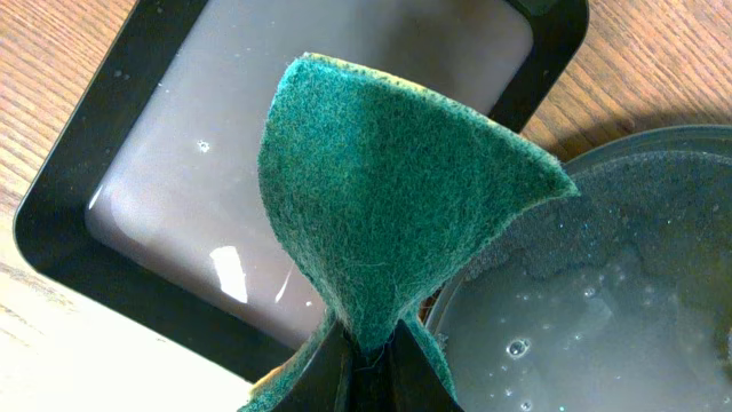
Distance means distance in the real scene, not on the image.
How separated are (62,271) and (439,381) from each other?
209 millimetres

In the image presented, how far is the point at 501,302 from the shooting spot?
24.7 cm

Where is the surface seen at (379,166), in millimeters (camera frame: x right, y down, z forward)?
(2, -8, 78)

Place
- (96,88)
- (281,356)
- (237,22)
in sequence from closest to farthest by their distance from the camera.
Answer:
(96,88), (237,22), (281,356)

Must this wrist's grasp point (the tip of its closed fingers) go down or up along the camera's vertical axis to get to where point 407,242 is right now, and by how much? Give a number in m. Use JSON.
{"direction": "up", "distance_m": 0.026}

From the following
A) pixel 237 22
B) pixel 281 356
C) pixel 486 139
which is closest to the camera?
pixel 486 139

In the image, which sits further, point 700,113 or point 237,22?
point 700,113

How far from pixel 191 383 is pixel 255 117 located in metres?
0.178

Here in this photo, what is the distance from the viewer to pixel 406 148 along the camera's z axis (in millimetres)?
77

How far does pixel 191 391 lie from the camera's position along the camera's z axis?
9.59 inches

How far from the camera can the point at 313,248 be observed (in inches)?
3.32

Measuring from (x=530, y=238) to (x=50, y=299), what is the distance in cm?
30.3

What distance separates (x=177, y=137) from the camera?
21.6cm

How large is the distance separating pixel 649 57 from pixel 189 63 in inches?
11.19

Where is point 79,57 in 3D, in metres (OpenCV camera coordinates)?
(-0.163, -0.084, 0.206)

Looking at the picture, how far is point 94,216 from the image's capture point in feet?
0.714

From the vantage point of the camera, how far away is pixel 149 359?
23.7 centimetres

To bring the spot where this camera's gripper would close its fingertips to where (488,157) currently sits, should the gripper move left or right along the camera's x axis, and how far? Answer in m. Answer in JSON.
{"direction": "right", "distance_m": 0.026}

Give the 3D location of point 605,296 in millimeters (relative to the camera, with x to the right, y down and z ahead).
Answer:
(164, 62, 255)

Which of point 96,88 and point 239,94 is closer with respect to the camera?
point 96,88

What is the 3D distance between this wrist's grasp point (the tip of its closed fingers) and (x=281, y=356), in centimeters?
16.0

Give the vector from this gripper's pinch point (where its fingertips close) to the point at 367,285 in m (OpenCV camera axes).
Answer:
(0.001, -0.017, -0.015)

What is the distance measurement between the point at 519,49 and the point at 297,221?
203mm

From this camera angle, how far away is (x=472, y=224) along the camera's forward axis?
81 millimetres

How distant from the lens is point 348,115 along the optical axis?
7.8cm

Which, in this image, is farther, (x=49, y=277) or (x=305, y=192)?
(x=49, y=277)

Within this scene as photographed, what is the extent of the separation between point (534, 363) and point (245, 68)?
0.270 meters
